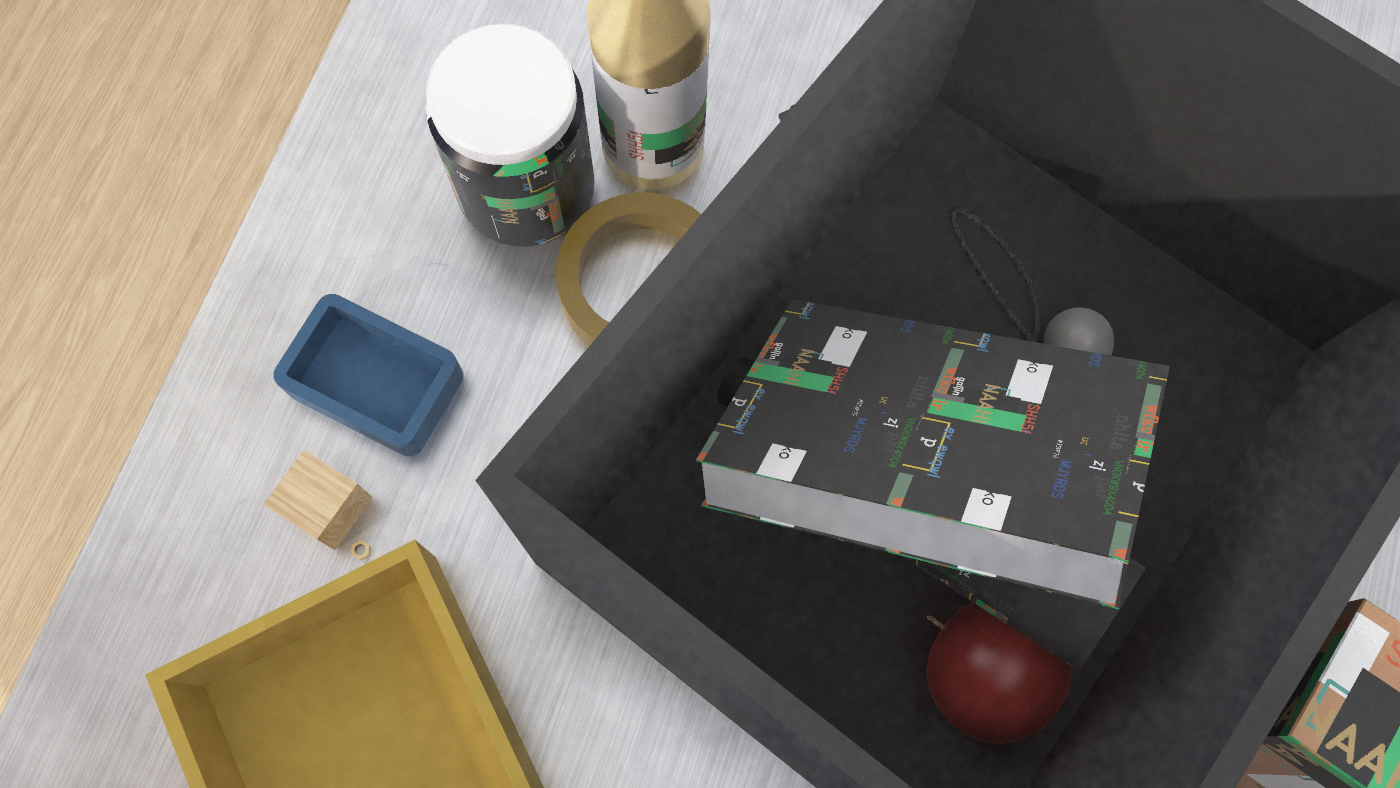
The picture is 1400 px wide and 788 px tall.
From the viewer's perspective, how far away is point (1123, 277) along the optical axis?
744 millimetres

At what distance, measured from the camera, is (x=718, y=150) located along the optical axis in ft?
2.514

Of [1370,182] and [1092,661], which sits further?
[1092,661]

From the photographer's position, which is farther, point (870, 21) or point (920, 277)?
point (920, 277)

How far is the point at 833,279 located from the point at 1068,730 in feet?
0.959

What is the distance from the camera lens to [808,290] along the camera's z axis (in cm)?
73.7

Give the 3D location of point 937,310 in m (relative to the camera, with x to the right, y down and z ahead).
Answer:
(0.145, -0.051, 0.735)

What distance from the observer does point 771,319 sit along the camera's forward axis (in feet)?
2.398

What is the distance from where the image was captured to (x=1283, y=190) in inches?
25.11

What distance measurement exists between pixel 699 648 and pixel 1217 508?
1.226 feet

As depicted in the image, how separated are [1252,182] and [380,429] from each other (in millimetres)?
498

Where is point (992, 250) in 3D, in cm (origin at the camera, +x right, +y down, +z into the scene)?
(18.2, -8.9, 74.7)

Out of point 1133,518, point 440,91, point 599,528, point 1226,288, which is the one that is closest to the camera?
point 1133,518

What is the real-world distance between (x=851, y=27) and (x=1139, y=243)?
0.233 meters

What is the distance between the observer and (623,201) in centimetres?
72.8

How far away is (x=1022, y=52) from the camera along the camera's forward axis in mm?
686

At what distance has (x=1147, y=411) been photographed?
56.1cm
